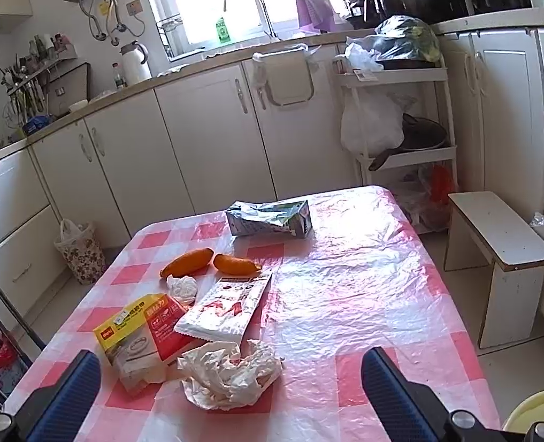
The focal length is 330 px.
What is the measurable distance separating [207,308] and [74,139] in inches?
53.75

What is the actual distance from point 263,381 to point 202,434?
2.64 inches

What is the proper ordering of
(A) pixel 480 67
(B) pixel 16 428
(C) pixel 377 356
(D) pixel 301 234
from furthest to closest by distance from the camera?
(A) pixel 480 67, (D) pixel 301 234, (C) pixel 377 356, (B) pixel 16 428

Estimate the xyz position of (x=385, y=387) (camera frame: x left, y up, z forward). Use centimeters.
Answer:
(-3.7, -5.0, 8.8)

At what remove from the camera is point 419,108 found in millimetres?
1171

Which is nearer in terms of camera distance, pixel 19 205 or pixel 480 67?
pixel 480 67

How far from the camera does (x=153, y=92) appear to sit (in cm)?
122.3

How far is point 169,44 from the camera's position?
1.652m

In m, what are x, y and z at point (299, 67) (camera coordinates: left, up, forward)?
(-0.105, 0.531, 1.048)

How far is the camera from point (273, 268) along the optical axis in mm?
430

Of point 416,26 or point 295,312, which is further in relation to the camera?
point 416,26

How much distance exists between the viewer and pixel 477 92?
829mm

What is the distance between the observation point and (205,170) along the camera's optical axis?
1.367 m

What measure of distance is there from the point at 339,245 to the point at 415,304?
15.6 centimetres

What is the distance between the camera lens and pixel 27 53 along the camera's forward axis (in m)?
1.497

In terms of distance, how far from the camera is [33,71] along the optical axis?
1488 millimetres

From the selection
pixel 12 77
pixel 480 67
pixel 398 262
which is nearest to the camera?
pixel 398 262

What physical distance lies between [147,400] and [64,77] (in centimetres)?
203.0

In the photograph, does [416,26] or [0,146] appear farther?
[0,146]

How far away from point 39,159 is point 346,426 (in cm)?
172.7

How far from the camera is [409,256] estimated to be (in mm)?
388

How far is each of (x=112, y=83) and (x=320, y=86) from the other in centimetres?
123.0

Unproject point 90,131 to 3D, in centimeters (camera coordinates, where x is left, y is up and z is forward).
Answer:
(80.1, 43.1, 128.7)
